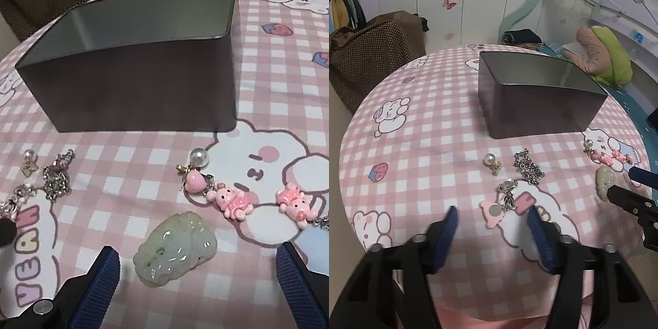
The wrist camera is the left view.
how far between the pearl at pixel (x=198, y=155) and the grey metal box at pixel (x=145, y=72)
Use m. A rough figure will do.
0.06 meters.
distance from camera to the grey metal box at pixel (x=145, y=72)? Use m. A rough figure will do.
0.14 meters.
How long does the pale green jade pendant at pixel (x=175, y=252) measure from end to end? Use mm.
46 millimeters.
